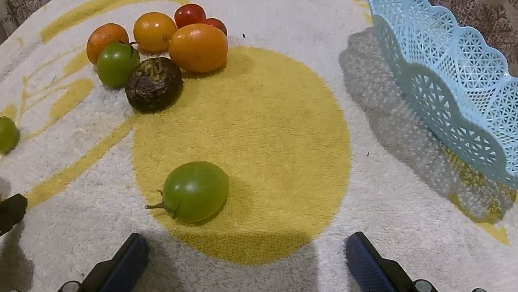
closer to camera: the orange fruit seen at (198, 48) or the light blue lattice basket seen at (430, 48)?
the orange fruit

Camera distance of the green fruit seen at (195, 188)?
9.9 centimetres

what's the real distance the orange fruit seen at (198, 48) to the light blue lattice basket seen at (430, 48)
22.5 centimetres

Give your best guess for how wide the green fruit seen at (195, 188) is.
2.6 centimetres

